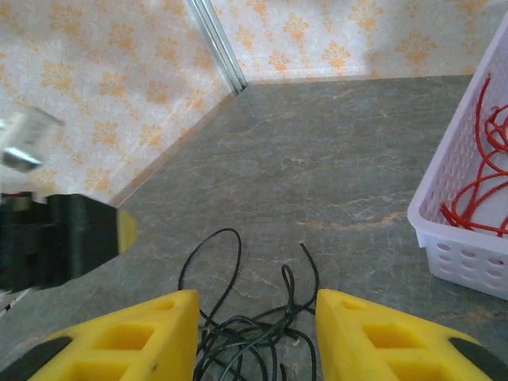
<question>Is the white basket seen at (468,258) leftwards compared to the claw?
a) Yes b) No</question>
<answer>b</answer>
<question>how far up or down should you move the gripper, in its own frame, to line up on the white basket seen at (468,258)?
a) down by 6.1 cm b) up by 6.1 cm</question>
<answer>a</answer>
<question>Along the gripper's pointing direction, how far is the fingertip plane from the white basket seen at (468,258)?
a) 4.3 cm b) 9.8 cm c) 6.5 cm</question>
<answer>b</answer>
